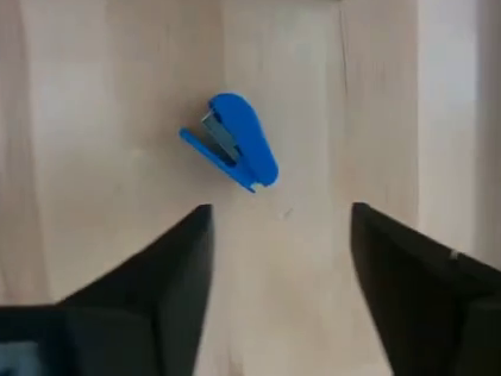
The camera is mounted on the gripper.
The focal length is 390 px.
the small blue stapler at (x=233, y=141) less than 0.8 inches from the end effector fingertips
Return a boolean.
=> False
